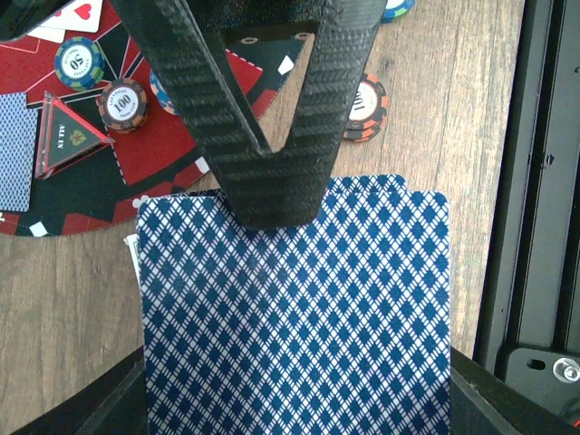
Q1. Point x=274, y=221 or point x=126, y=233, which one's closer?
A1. point x=274, y=221

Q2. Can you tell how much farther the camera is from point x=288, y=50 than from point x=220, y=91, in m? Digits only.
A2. 0.200

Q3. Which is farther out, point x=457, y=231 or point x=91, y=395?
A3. point x=457, y=231

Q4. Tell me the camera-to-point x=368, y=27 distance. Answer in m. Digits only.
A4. 0.061

